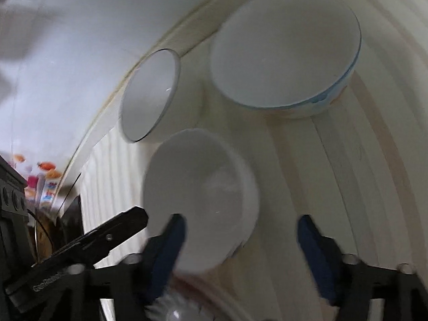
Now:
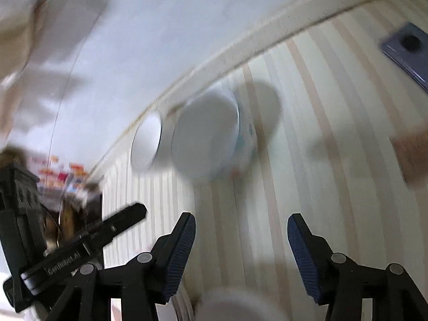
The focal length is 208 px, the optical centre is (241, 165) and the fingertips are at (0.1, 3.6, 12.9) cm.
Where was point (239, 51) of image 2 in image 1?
out of view
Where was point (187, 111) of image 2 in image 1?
[234, 28]
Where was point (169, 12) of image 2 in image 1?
out of view
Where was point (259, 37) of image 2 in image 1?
out of view
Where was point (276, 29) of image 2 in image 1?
out of view
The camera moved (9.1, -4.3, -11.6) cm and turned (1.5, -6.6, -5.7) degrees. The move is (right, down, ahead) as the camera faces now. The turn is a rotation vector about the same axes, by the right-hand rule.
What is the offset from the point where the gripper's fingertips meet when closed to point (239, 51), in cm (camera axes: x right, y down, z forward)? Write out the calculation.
In image 1: out of view, so can't triangulate
Estimated depth: about 28.5 cm
Right of the camera: about -0.4 cm
Down from the camera: about -17.4 cm
Offset = (right, down, depth) - fingertips = (-0.4, -17.4, 28.5) - (0.1, 3.6, 12.9) = (-0.5, -21.0, 15.6) cm
Between the fingers? no
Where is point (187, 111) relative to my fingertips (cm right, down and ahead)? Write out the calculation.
In image 1: (234, 28)
Lens distortion: significant, but it mostly cancels in the depth
Corrected for the turn = (234, 28) rotated by (-1.5, 6.6, 5.7) degrees = (271, 36)
Parallax in x = 271 - 187 = 84 px
Pixels from centre = 271 - 241 = 30 px
Depth = (focal length * move right - pixels from centre * move ahead) / parallax = (208 * 9.1 - 30 * (-11.6)) / 84 = (1892.8 - (-348)) / 84 = 2240.8 / 84 = 26.7 cm
Right of the camera: about -7.4 cm
Down from the camera: about -7.2 cm
Offset = (right, down, depth) - fingertips = (-7.4, -7.2, 26.7) - (0.1, 3.6, 12.9) = (-7.5, -10.8, 13.8) cm
Between the fingers? no
